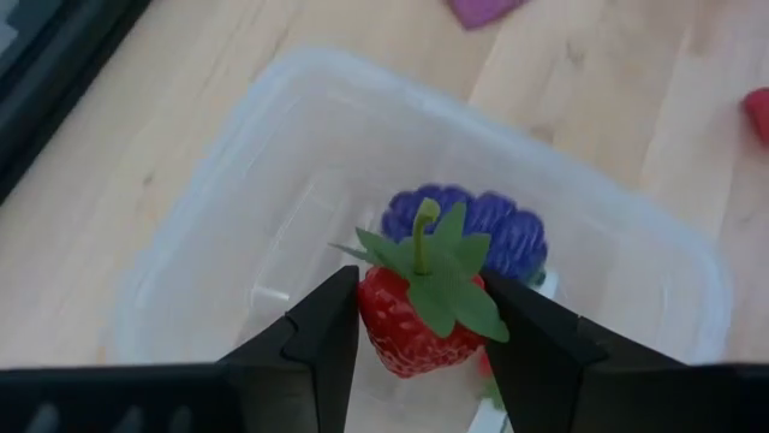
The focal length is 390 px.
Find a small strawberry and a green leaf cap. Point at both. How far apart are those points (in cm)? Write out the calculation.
Small strawberry: at (425, 304), depth ≈ 8.1 cm
Green leaf cap: at (436, 260), depth ≈ 8.6 cm
Difference in the image plane ≈ 0.9 cm
Depth difference = 8.6 - 8.1 = 0.5 cm
Distance = sqrt(difference in the image plane^2 + depth difference^2) = sqrt(0.9^2 + 0.5^2) = 1.0 cm
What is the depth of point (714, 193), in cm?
19.1
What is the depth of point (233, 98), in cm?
17.5
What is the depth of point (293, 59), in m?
0.182
